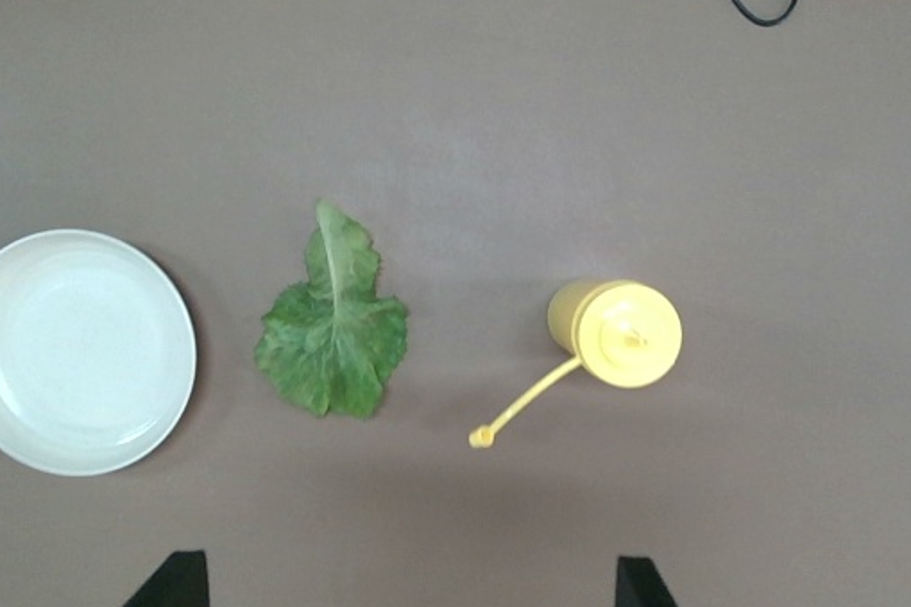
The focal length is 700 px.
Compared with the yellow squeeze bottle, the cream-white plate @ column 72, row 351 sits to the left in the photo.
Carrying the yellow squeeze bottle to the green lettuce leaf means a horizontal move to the left in the frame.
